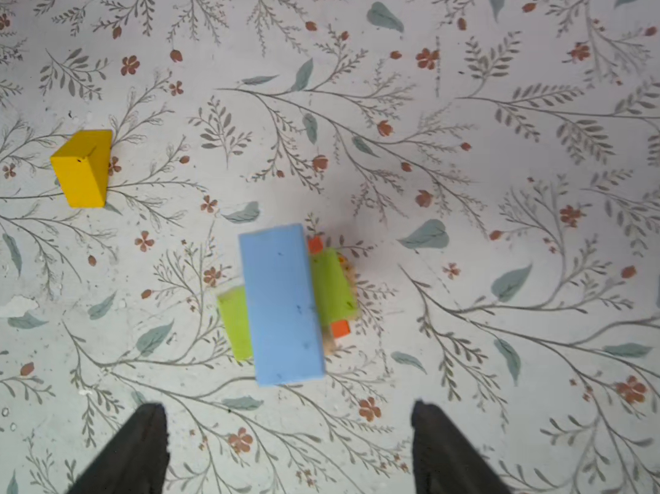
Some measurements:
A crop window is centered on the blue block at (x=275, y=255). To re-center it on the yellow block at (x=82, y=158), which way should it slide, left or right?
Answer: Left.
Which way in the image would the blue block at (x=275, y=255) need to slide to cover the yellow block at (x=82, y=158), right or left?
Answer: Left.
